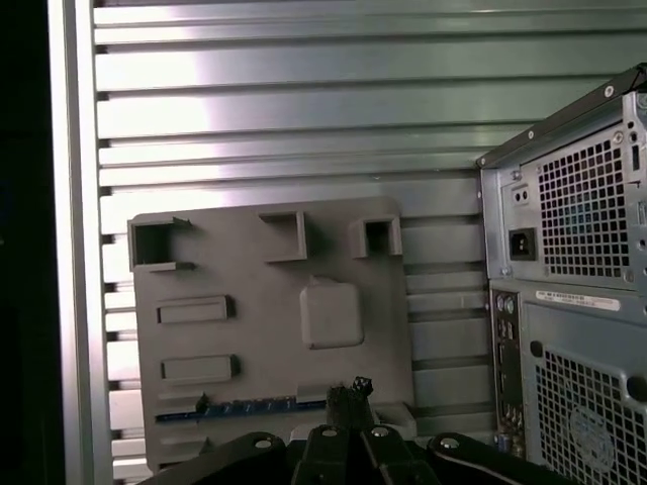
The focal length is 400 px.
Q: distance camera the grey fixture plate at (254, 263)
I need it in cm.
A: ~32.2 cm
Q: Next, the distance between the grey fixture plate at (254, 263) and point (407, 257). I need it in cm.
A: ~12.7 cm
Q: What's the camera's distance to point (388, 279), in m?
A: ~0.327 m
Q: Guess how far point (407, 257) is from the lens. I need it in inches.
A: ~13.2 in
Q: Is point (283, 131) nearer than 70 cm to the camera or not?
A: yes
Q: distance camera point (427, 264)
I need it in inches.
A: ~13.2 in
